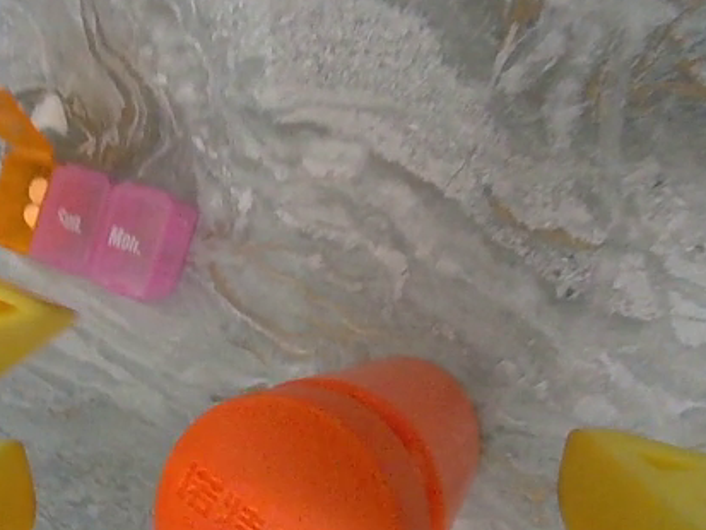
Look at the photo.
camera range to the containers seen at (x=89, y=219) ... 9.5in
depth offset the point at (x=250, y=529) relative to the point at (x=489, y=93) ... -4.2in
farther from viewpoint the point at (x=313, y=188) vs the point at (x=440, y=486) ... The point at (x=313, y=188)
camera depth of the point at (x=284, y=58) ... 9.8in
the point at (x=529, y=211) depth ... 8.8in
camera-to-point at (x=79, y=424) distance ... 10.4in
